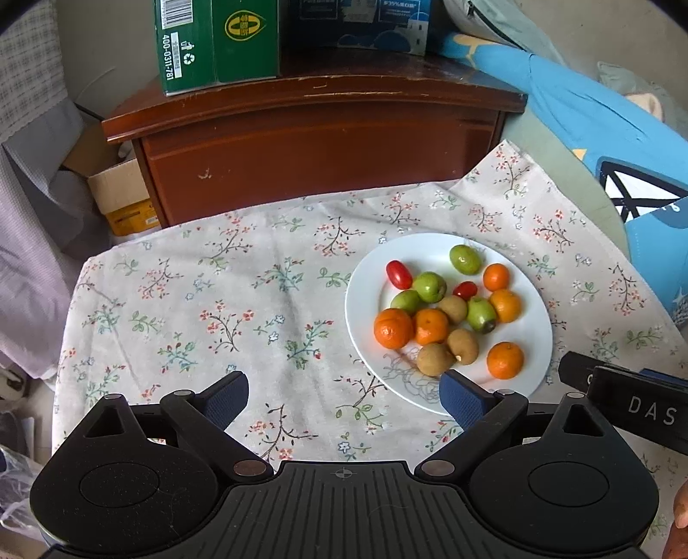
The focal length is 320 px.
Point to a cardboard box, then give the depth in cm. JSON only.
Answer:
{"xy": [120, 198], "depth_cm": 40.0}

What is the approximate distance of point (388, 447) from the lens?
22.0cm

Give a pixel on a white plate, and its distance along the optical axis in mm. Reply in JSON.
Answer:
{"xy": [537, 327], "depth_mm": 278}

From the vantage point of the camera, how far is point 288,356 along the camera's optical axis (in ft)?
0.867

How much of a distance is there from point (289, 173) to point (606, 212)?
0.362 metres

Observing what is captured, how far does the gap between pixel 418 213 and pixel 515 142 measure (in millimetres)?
183

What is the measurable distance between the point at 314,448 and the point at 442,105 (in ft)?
1.245

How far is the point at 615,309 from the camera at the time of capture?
25.5cm

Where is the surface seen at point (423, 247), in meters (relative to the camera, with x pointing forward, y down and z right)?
(0.339, -0.055, 0.085)

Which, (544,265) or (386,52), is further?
(386,52)

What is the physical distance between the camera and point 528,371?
0.248m

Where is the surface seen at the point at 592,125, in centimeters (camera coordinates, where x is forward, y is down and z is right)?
(23.3, -18.8, 26.9)

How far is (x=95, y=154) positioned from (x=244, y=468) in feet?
2.026

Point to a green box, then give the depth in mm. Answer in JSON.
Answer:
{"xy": [215, 43], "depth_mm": 200}

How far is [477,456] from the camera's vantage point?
6.2 cm

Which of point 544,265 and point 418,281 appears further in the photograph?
point 544,265

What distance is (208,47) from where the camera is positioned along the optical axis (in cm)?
20.2

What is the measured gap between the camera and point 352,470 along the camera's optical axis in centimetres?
6.1

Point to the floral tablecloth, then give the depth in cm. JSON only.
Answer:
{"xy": [215, 309], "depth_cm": 29.2}

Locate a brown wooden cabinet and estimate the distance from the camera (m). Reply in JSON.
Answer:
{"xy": [318, 129], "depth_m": 0.312}

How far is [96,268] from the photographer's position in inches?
12.15

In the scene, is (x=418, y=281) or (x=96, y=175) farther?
(x=96, y=175)
